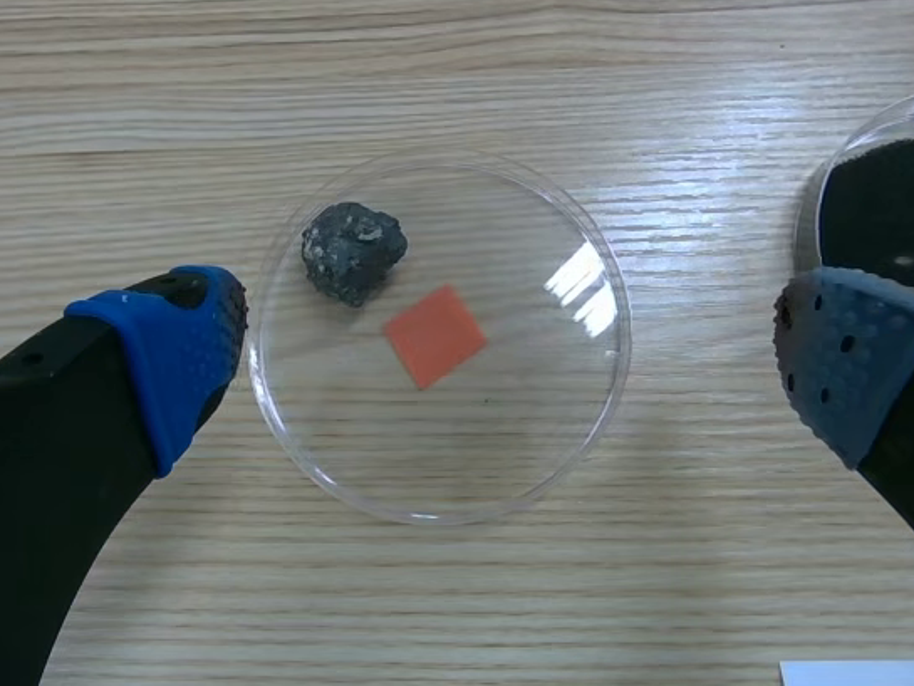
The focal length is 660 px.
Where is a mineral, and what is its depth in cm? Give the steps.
Location: (354, 252)
Opposite edges: (319, 291), (375, 211)
Size in the image = √((375 - 319)² + (291 - 211)²) = 98 px
Real size ≈ 2.4 cm
Distance = focal length × real size / size in the image = 660 × 2.4 / 98 = 16.2 cm
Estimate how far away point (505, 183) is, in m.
0.179
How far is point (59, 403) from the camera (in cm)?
7.3
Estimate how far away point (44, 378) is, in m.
0.071
